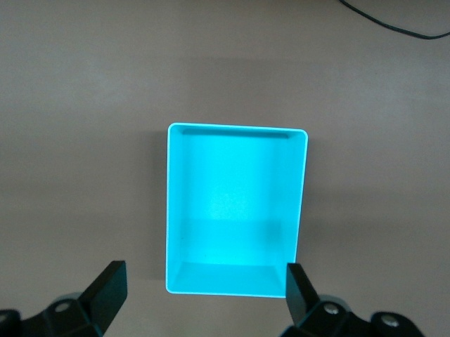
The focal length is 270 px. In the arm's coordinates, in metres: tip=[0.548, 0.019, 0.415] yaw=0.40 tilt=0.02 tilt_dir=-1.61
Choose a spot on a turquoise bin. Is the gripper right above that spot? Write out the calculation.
Turquoise bin: at (235, 177)
Going straight down, the gripper lands at: (221, 174)
Offset right in the picture ≈ 0.028 m
Offset up in the picture ≈ -0.006 m
Picture right, in the arm's axes = (cos(yaw), sin(yaw)) = (cos(0.40), sin(0.40)) = (0.921, 0.389)
Picture up, in the arm's axes = (-sin(yaw), cos(yaw)) = (-0.389, 0.921)
Move = offset right × picture right + offset up × picture up = 0.028 × (0.921, 0.389) + (-0.006) × (-0.389, 0.921) = (0.028, 0.005) m
Target = tip + move = (0.548, 0.019) + (0.028, 0.005) = (0.576, 0.024) m
Length of the move = √(0.028² + 0.005²) = 0.028 m
Lined up (within 0.02 m)? 0.028 ≥ 0.02, so no
